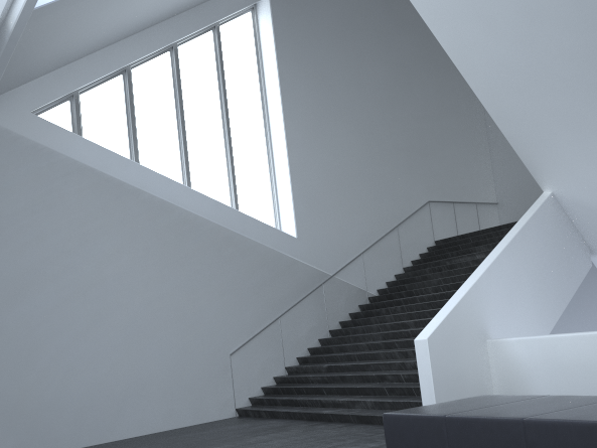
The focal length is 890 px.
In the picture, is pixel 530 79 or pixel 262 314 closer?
pixel 530 79

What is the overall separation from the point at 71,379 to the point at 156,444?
2.19 meters

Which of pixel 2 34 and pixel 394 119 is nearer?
pixel 2 34

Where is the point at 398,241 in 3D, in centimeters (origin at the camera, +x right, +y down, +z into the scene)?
(259, 44, 2316)

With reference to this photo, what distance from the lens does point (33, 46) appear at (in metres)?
15.7

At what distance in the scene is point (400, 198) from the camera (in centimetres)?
2353

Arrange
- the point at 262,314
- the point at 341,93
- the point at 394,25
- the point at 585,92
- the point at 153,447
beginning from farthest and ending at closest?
1. the point at 394,25
2. the point at 341,93
3. the point at 262,314
4. the point at 153,447
5. the point at 585,92

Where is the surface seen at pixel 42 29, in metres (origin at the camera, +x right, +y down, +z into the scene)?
(-4.41, -3.36, 15.48)

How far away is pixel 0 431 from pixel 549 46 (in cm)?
1082

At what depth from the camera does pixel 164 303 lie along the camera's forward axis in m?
17.8

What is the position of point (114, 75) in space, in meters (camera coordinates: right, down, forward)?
(-3.80, -3.08, 18.49)

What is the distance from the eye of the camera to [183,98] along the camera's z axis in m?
19.8

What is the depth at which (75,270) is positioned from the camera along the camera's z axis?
16558 millimetres

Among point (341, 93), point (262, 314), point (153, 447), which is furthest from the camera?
point (341, 93)

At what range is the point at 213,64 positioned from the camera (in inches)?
810

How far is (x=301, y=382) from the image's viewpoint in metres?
18.4

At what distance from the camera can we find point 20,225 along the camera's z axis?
1597 cm

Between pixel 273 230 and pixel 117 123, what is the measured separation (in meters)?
4.22

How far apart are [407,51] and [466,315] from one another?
1268 centimetres

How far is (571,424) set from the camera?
24.6 ft

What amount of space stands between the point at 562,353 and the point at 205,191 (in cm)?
949

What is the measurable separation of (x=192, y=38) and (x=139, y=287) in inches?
240

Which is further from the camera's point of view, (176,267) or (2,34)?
(176,267)
